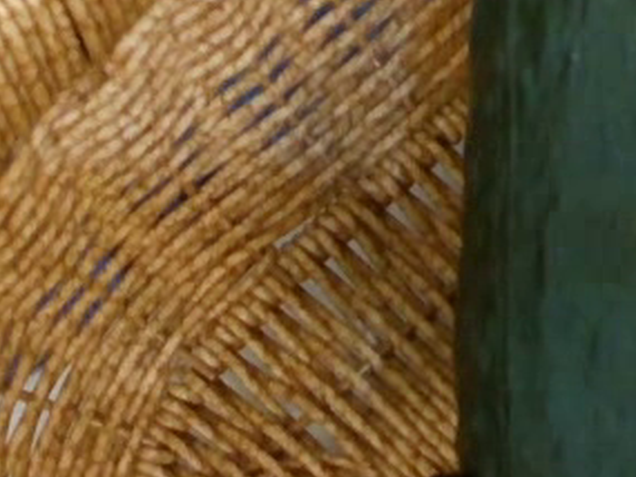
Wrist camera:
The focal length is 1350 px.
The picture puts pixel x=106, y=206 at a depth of 23.5 cm.
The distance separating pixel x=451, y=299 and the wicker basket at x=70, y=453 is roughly 7.7 cm.
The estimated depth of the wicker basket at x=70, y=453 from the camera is 24.4 cm.
